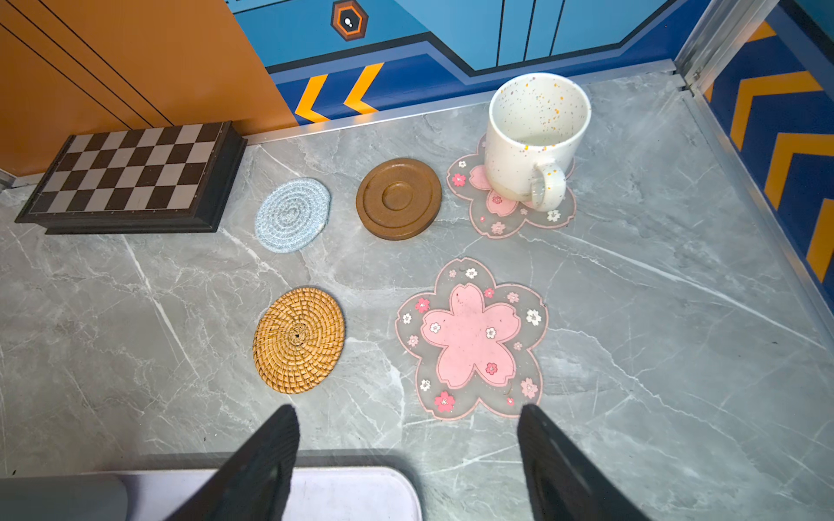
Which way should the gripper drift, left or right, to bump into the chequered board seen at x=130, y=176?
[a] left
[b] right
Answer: a
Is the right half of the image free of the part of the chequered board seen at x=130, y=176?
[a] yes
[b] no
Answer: a
